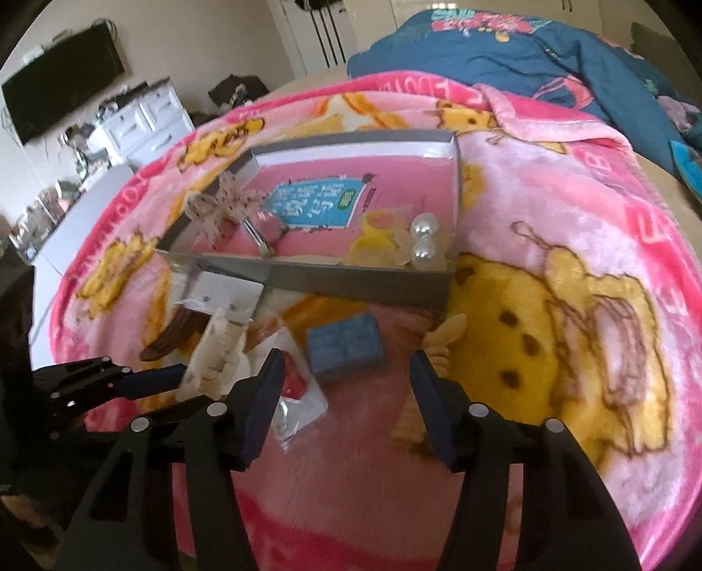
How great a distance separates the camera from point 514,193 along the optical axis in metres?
0.228

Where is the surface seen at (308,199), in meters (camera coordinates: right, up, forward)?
(-0.047, 0.096, 0.293)

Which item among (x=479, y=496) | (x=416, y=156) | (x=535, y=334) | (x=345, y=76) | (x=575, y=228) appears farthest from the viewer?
(x=345, y=76)

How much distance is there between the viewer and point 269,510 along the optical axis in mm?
114

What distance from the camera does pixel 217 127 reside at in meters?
0.580

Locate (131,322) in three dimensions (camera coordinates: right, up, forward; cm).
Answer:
(-25.2, -4.2, 24.0)

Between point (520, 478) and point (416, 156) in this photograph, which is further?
point (416, 156)

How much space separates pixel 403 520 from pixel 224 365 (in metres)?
0.140

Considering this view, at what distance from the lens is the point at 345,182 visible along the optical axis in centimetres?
29.7

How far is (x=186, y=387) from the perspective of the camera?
0.491 ft

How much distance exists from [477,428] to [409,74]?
0.553 m

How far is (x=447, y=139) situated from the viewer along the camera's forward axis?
0.285m

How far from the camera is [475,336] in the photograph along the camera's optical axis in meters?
0.160

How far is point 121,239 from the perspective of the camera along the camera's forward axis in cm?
39.1

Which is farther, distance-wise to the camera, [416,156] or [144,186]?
[144,186]

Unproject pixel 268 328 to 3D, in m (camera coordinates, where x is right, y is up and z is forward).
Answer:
(-0.061, -0.032, 0.198)

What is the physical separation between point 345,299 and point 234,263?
0.096 meters

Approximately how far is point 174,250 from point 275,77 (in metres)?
3.114

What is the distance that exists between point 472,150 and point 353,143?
154 mm

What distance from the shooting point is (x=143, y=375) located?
0.139 metres

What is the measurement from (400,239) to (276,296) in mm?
108

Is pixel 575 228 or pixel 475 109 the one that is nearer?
pixel 575 228

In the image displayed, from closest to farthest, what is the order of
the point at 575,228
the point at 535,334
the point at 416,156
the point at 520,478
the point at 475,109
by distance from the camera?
the point at 520,478, the point at 535,334, the point at 575,228, the point at 416,156, the point at 475,109
